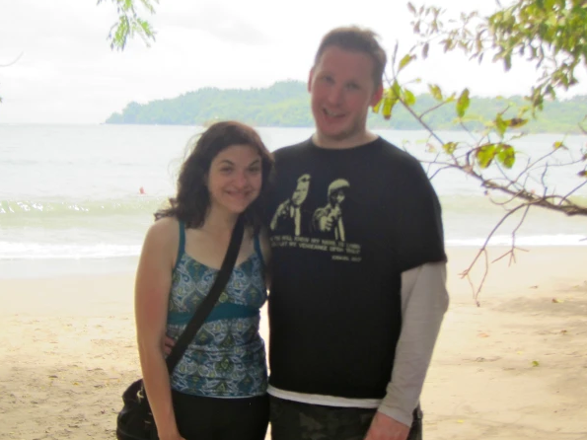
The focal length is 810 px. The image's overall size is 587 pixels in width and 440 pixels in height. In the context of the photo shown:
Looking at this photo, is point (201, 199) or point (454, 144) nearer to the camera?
point (201, 199)

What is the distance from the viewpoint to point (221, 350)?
2.45 metres

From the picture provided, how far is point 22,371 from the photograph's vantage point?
6.27m

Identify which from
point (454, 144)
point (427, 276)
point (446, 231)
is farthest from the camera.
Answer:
point (446, 231)

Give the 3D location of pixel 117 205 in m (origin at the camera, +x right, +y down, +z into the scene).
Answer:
(-5.18, -0.42, 23.84)

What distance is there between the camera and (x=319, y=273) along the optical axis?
7.84 ft

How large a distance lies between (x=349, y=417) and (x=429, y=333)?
348 mm

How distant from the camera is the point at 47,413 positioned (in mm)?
5269

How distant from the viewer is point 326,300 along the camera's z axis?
2.38 metres

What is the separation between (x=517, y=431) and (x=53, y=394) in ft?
10.3

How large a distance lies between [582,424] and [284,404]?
3.11m

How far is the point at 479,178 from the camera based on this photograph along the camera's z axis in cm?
445

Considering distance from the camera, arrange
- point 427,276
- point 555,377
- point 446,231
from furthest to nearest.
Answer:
1. point 446,231
2. point 555,377
3. point 427,276

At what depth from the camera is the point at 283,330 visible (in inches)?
97.1

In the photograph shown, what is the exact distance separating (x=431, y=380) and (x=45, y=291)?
19.7ft

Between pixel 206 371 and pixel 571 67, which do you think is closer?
pixel 206 371

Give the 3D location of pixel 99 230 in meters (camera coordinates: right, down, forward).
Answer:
(-4.56, 0.24, 18.98)

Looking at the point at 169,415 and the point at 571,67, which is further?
the point at 571,67

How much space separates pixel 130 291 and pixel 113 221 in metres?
10.9

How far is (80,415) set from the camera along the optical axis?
5.24 metres

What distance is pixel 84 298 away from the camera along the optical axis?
9785 millimetres

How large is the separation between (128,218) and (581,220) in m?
11.8

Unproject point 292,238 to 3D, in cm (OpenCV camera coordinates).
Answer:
(0, 6, 246)
